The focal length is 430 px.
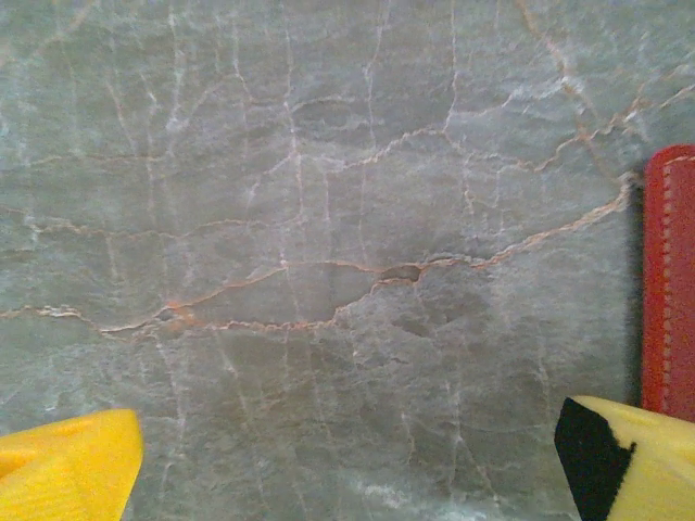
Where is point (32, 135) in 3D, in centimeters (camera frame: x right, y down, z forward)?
(-10.1, -4.1, 13.8)

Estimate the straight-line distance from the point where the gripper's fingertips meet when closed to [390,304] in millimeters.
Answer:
33

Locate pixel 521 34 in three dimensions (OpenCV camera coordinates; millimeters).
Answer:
(46, -58, 108)

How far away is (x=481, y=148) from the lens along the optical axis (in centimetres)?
11.0

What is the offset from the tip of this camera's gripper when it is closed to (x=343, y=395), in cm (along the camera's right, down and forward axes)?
(-0.1, 0.1, 2.2)

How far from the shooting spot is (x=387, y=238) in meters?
0.11

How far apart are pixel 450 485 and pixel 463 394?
24 millimetres

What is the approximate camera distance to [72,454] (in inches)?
2.88

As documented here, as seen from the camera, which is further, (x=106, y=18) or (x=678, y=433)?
(x=106, y=18)

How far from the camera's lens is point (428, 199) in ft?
0.37

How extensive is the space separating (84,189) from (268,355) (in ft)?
0.26

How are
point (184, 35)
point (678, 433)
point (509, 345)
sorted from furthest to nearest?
1. point (184, 35)
2. point (509, 345)
3. point (678, 433)

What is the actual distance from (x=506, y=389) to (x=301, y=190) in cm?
7.5

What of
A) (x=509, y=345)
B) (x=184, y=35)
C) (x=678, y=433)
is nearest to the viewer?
(x=678, y=433)

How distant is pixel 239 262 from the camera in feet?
0.40

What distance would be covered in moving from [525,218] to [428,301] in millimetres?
32

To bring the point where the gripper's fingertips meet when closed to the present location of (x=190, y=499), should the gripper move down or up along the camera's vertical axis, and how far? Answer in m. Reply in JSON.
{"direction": "down", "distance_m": 0.035}

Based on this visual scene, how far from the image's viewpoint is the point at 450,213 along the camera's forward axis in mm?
111

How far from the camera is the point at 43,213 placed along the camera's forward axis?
0.14 m

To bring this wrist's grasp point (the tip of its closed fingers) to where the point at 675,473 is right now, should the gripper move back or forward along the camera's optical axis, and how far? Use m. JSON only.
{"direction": "back", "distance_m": 0.032}

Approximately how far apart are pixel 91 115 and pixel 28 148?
1.00 inches

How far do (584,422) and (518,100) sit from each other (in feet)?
0.25

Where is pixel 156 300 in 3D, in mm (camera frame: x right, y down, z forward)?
(-55, 12, 127)

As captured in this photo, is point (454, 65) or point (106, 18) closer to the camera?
point (454, 65)

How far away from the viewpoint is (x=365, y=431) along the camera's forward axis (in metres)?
0.11

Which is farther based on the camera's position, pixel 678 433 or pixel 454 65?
pixel 454 65

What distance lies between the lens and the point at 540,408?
0.10 m
